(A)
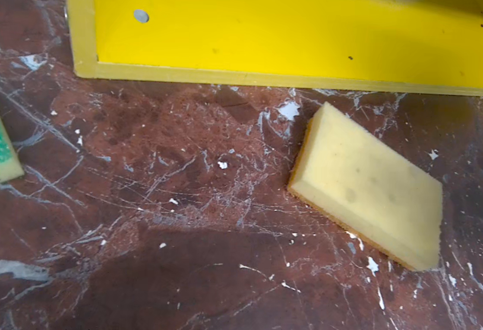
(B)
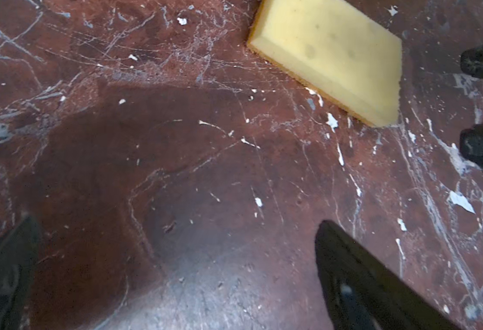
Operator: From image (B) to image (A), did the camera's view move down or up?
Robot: Up.
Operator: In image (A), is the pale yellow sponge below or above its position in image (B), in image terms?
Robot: Below.
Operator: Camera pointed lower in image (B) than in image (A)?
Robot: Yes.
